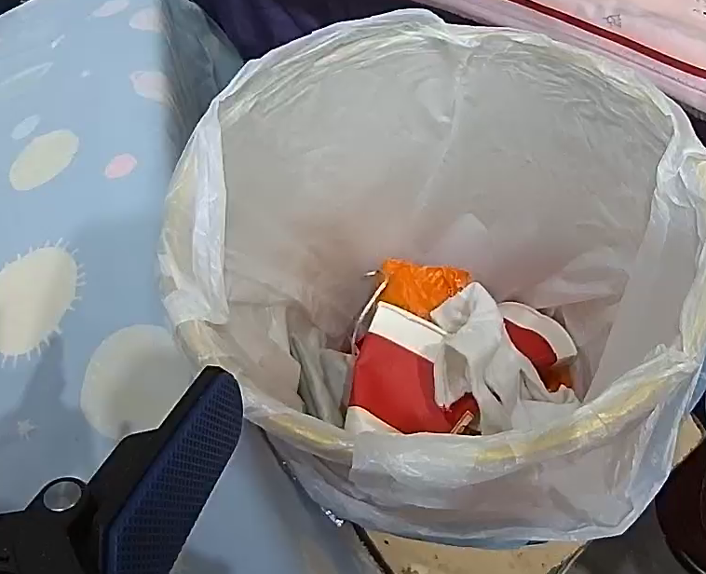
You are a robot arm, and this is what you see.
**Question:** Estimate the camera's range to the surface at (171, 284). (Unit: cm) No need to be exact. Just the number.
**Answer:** 22

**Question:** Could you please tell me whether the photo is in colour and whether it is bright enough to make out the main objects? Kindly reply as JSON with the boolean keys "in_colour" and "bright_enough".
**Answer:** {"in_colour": true, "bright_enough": true}

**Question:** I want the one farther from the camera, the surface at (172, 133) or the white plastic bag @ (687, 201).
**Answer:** surface at (172, 133)

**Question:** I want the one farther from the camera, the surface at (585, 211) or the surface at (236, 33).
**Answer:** surface at (236, 33)

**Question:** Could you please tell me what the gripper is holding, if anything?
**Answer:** Nothing that can be seen.

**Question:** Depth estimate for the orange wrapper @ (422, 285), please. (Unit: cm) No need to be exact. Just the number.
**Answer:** 39

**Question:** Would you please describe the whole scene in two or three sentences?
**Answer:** A round bin lined with a translucent white plastic bag stands open, with red-and-white packaging, something crinkled and orange, and crumpled white material inside. To its left is a light blue surface printed with pale spots and planet-like shapes. A black gripper finger with a dark blue textured pad reaches in from the lower left.

